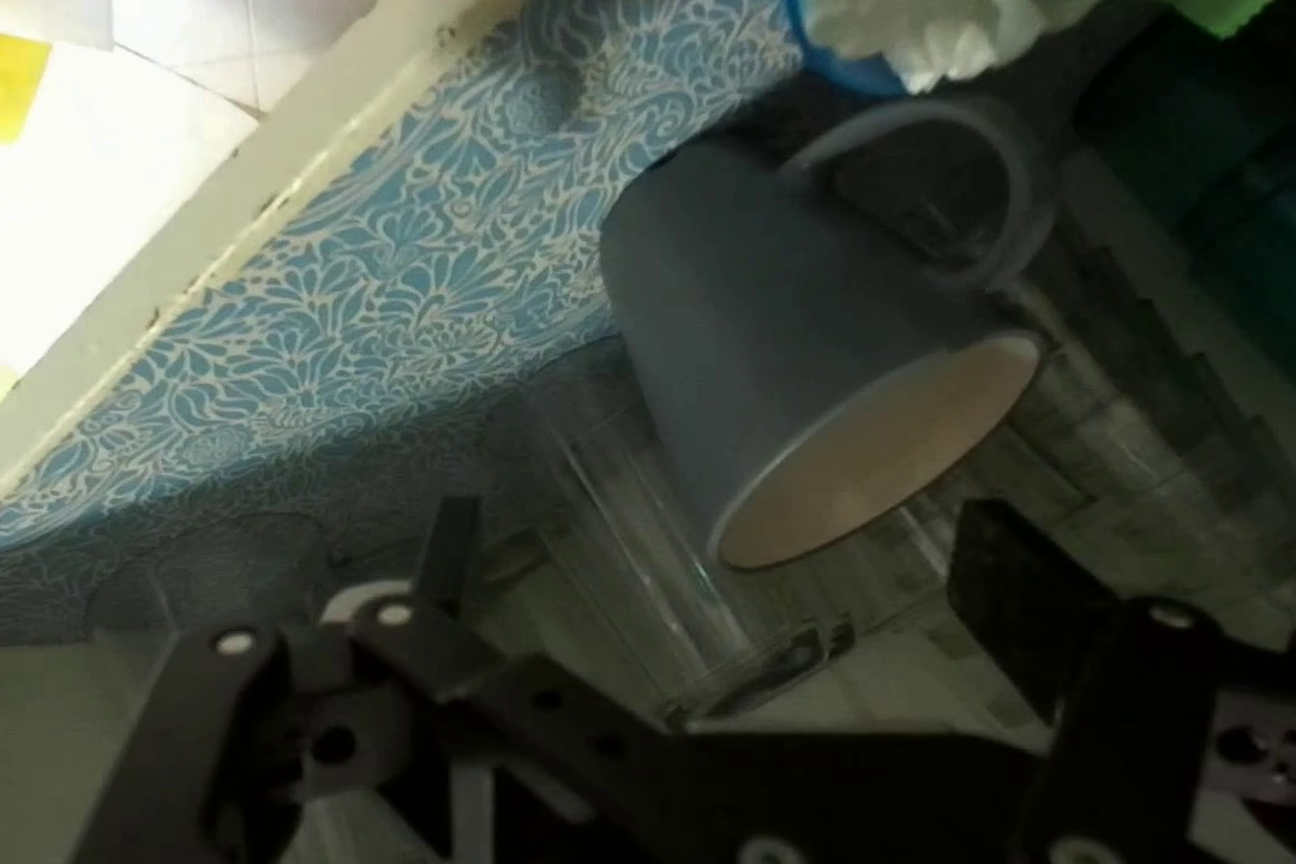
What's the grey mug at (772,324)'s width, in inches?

Close to 4.0 inches.

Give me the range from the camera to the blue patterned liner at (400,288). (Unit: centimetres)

Looks like 24.1 centimetres.

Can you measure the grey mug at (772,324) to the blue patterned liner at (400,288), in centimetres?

Best guess: 10.1 centimetres.

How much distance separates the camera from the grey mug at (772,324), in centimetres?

About 20.3 centimetres from the camera.

